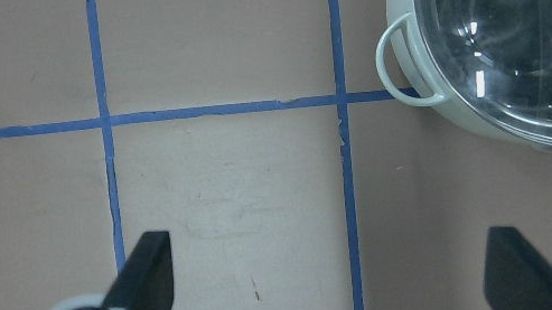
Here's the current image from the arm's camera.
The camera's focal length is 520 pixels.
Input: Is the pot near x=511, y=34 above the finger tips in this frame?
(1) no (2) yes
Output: 2
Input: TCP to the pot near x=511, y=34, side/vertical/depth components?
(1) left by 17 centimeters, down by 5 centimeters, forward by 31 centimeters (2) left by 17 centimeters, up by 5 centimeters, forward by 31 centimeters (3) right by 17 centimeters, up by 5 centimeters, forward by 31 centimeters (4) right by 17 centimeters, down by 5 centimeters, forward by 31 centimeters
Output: 3
